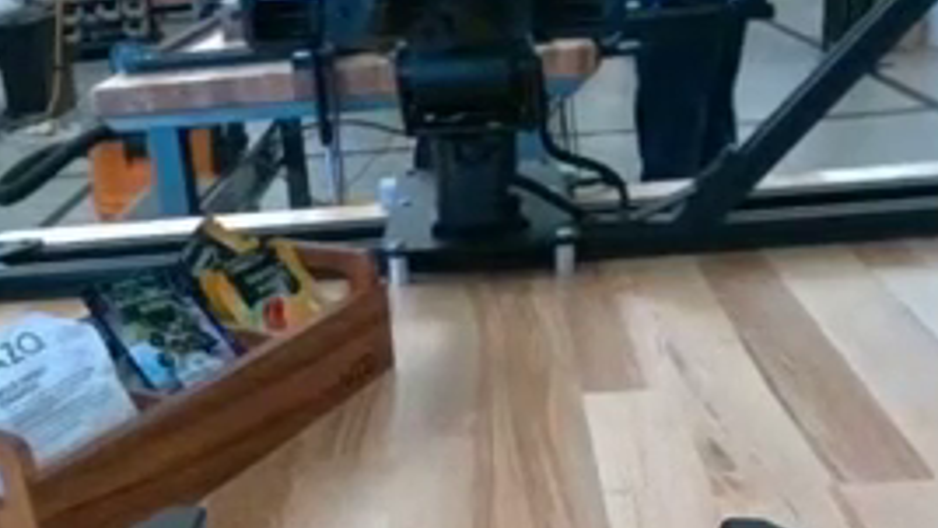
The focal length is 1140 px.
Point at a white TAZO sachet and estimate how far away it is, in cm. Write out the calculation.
Position in the image: (36, 386)
Edges: (3, 330), (64, 452)
Span in the image = √((64 - 3)² + (452 - 330)²) = 136 px
Actual span ≈ 5.6 cm
Distance = focal length · actual span / span in the image = 1140 · 5.6 / 136 = 46.9 cm
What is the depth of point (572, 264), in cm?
71.8
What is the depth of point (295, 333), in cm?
54.3
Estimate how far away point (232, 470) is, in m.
0.513
